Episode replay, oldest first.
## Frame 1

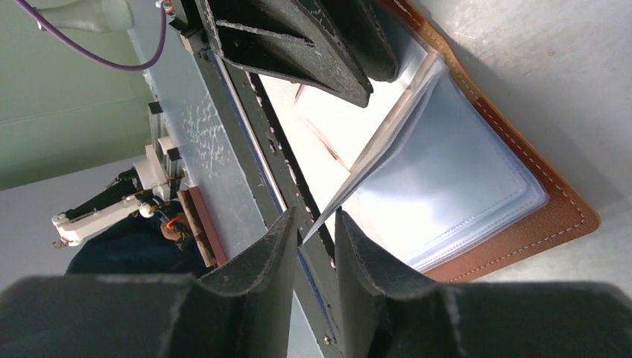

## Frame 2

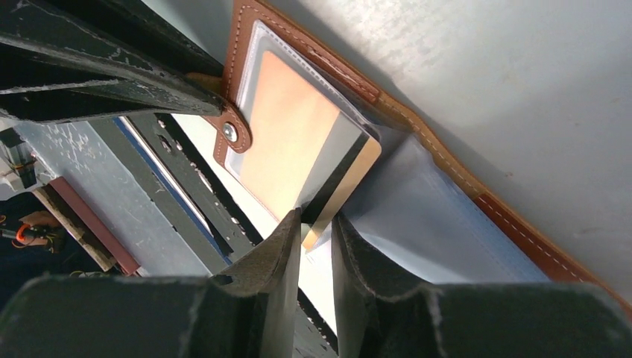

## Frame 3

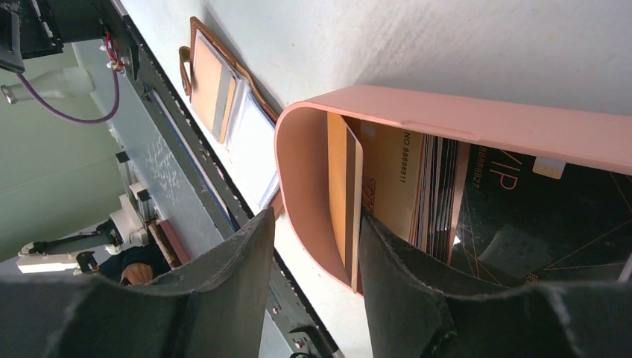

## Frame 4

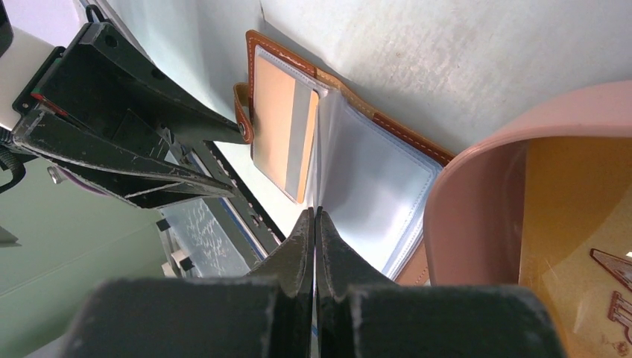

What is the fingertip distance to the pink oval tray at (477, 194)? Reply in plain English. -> Straight-line range from the fingertips to the pink oval tray at (477, 194): 73 millimeters.
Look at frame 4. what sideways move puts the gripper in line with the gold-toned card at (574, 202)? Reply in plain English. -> The TCP must translate sideways to align with the gold-toned card at (574, 202), by 68 millimeters right.
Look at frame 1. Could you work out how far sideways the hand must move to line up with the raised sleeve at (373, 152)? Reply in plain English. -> The lateral shift required before the jaws line up with the raised sleeve at (373, 152) is 32 millimeters right.
